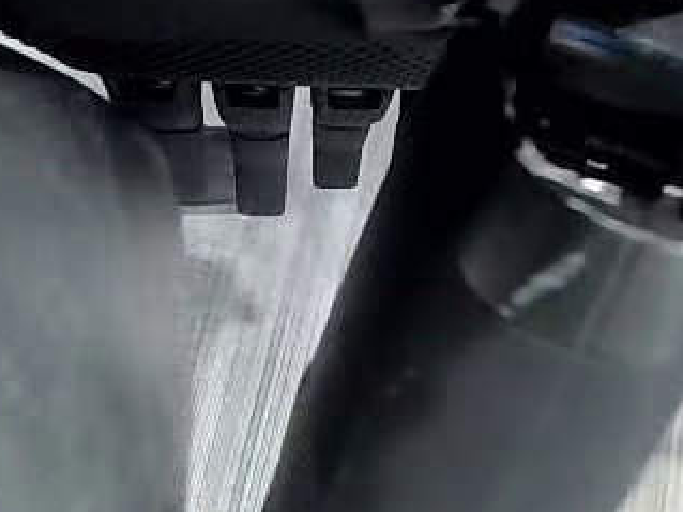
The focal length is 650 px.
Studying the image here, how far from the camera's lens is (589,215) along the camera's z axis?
0.055 m

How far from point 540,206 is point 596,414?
2.6cm

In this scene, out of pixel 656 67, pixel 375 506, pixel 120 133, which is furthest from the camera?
pixel 120 133

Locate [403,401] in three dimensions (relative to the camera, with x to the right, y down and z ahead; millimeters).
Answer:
(7, 16, 74)

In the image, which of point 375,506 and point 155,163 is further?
point 155,163

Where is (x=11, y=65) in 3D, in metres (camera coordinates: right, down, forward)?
(-0.052, -0.030, 0.101)

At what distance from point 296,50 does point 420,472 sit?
51mm

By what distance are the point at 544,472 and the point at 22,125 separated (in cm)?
9.0

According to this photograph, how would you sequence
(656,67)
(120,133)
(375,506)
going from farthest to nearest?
(120,133), (375,506), (656,67)

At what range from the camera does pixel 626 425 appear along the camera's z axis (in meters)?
0.071

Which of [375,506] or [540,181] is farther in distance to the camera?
[375,506]

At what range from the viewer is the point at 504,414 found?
0.070 m

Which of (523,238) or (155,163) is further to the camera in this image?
(155,163)

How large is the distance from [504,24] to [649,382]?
0.039 m

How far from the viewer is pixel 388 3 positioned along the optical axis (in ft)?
0.198

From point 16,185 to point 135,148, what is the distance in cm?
3.1

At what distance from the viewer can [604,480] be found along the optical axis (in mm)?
77

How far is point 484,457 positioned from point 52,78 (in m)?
0.089

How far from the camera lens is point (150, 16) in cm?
6.9

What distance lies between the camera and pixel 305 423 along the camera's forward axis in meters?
0.091

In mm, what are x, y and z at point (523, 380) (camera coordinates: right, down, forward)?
(18, 12, 66)

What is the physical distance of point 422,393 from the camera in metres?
0.072

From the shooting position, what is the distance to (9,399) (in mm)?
127
